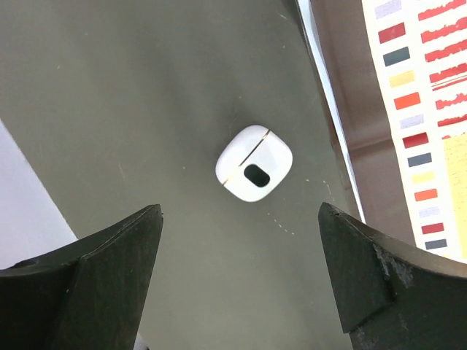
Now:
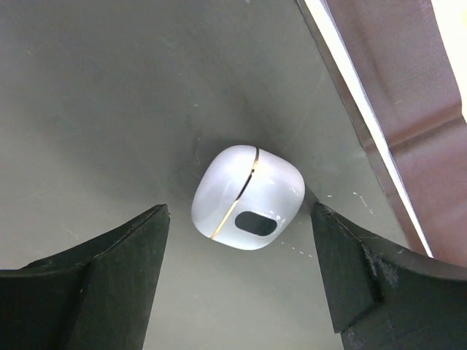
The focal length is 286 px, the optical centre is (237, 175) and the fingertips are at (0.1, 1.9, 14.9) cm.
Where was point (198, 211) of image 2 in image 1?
[220, 164]
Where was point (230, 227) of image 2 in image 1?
[240, 175]
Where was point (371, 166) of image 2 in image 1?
[336, 163]
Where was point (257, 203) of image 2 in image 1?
[260, 160]
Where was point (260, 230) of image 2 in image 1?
[259, 181]
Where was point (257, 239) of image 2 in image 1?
[255, 189]
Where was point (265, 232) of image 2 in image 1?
[261, 184]
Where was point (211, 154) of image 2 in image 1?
[240, 128]
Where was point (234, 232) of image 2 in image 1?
[241, 179]
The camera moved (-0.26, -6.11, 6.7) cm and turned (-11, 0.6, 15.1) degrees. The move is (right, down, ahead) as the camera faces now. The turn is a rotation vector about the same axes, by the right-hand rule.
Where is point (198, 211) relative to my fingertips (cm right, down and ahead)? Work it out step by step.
In image 1: (220, 164)
Lens distortion: small
With the camera's turn undone = (220, 164) rotated by (11, -0.6, -15.1) degrees = (207, 114)
Shift in y = 114 - 211 = -97 px
Pixels from centre = 114 - 175 = -61 px
Depth = (focal length * move down - pixels from centre * move ahead) / shift = (286 * (-6.11) - (-61) * 6.7) / (-97) = (-1747.46 - (-408.7)) / (-97) = -1338.76 / (-97) = 13.8 cm
Right of the camera = (x - centre x) * depth / focal length = (198 - 237) * 13.8 / 286 = -1.9 cm
Down from the camera = (y - centre y) * depth / focal length = (211 - 175) * 13.8 / 286 = 1.7 cm
From the fingertips = (right, down, depth) - fingertips = (-1.9, 1.7, 13.8) - (0.1, 1.9, 14.9) = (-2.0, -0.2, -1.1) cm
If I closed now, would that point be between the fingertips? maybe
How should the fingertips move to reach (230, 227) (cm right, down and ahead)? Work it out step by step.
In image 1: (240, 175)
Lens distortion: small
With the camera's turn undone = (240, 175) rotated by (11, -0.6, -15.1) degrees = (230, 120)
Shift in y = 120 - 227 = -107 px
Pixels from centre = 120 - 175 = -55 px
Depth = (focal length * move down - pixels from centre * move ahead) / shift = (286 * (-6.11) - (-55) * 6.7) / (-107) = (-1747.46 - (-368.5)) / (-107) = -1378.96 / (-107) = 12.9 cm
Right of the camera = (x - centre x) * depth / focal length = (230 - 237) * 12.9 / 286 = -0.3 cm
Down from the camera = (y - centre y) * depth / focal length = (227 - 175) * 12.9 / 286 = 2.3 cm
From the fingertips = (right, down, depth) - fingertips = (-0.3, 2.3, 12.9) - (0.1, 1.9, 14.9) = (-0.4, 0.4, -2.0) cm
If I closed now, would that point be between the fingertips? maybe
